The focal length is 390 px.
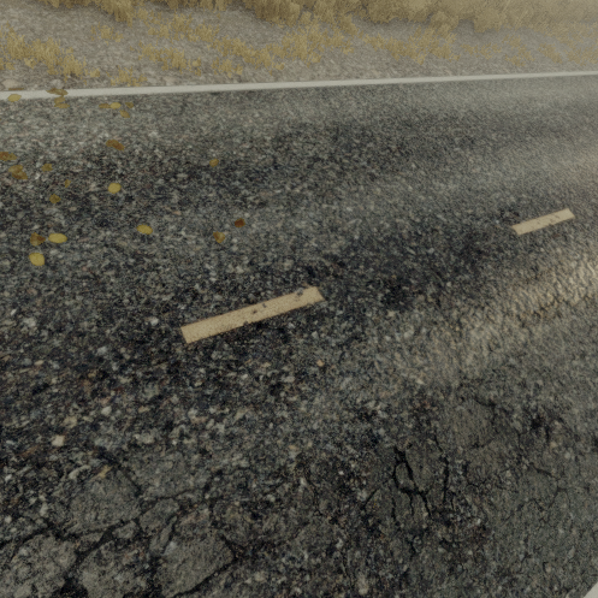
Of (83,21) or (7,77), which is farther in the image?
(83,21)

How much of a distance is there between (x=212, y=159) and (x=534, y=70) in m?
9.40

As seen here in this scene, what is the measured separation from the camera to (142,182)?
4263mm

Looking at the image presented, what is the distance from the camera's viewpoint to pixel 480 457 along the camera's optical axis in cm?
374

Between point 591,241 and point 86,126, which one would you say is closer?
point 86,126

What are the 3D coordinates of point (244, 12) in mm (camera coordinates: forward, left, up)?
(7481, 1033, 5234)

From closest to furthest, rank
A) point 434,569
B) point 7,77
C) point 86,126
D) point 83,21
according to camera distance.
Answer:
point 434,569, point 86,126, point 7,77, point 83,21

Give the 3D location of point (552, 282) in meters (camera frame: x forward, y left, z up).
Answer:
(5.50, -3.43, 0.20)

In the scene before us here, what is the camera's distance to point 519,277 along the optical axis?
17.5ft

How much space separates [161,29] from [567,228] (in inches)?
276

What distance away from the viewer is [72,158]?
417cm

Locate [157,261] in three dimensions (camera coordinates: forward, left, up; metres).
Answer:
(3.74, 1.41, 0.36)

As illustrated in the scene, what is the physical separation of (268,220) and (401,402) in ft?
8.03

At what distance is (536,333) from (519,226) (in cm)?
185

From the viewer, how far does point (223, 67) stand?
6.14 metres

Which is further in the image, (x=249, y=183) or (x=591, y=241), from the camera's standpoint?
(x=591, y=241)

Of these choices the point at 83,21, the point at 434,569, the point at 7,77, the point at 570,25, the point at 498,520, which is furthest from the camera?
the point at 570,25

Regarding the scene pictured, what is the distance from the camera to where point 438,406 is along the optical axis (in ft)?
12.7

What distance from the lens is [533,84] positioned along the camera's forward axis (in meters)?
9.24

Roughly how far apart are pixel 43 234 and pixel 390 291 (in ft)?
11.8

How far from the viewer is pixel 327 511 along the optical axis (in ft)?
9.91

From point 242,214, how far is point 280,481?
2854 mm

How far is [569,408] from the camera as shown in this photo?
4436 millimetres
